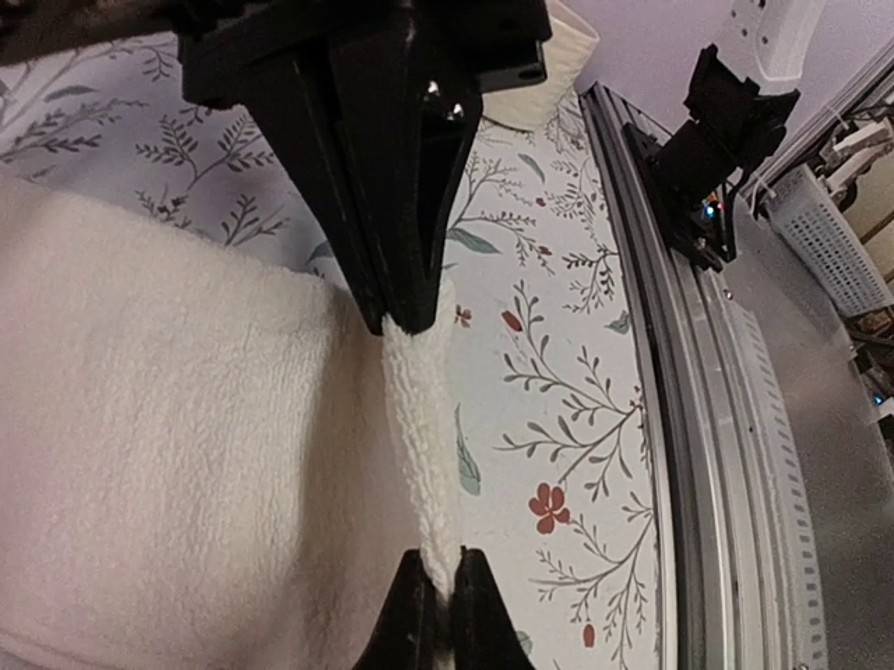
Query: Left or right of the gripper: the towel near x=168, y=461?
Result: left
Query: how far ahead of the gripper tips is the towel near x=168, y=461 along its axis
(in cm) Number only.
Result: 1.4
